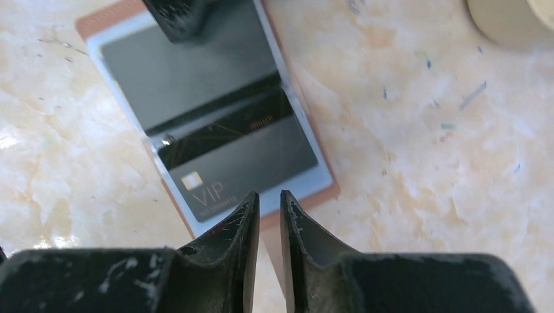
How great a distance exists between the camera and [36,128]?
0.171m

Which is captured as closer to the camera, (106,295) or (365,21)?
(106,295)

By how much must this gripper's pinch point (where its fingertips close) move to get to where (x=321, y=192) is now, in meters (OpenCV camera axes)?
(0.034, 0.003, 0.045)

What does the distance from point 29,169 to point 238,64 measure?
148 mm

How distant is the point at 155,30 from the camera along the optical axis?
0.149 metres

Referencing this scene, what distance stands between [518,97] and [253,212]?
203 mm

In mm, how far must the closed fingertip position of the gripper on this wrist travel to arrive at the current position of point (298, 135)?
46

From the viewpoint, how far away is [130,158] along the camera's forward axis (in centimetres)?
17.9

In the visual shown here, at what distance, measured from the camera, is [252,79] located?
0.163m

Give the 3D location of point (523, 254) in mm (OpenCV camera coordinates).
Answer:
(192, 75, 218)

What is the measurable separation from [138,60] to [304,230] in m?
0.128

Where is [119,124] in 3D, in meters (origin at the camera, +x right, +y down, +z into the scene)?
(-0.098, -0.021, 0.175)

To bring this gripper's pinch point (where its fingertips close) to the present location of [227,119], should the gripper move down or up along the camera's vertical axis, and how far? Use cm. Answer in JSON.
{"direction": "up", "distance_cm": 4.4}

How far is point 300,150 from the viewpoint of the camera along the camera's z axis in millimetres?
176

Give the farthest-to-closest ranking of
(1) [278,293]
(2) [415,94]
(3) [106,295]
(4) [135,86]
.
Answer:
(1) [278,293] > (2) [415,94] > (4) [135,86] > (3) [106,295]

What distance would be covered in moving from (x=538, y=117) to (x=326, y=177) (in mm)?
158

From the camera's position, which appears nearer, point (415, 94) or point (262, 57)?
point (262, 57)

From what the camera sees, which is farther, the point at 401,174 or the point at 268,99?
the point at 401,174

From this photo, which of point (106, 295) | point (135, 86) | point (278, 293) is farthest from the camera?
point (278, 293)

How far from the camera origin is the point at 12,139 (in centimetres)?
17.2

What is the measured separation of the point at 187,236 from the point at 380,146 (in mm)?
145

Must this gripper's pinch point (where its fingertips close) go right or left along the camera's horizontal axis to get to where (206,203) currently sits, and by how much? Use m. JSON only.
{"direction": "left", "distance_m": 0.040}

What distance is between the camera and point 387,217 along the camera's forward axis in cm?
20.2

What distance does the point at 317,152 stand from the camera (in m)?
0.177

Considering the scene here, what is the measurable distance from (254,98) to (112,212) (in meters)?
0.121

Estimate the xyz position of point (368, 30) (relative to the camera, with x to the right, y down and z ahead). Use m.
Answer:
(0.057, -0.080, 0.175)

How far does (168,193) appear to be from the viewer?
0.608 feet
